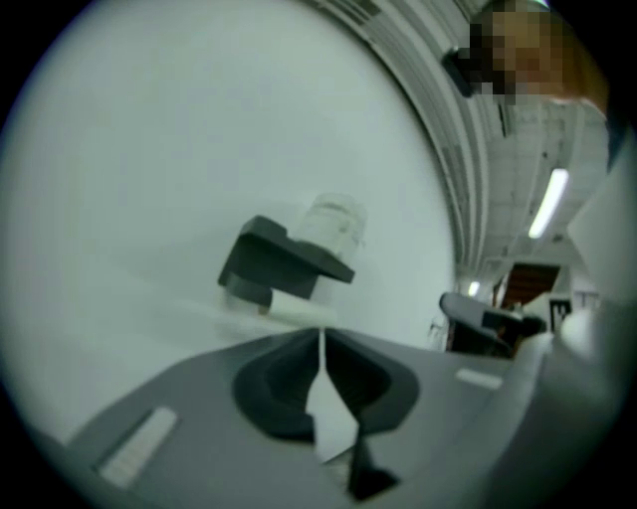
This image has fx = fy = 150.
### depth from camera for the full roll at (335, 221)
around 20.8 cm

### depth from camera for the thin roll at (299, 312)
around 17.5 cm

### depth from camera for point (367, 289)
around 41.9 cm

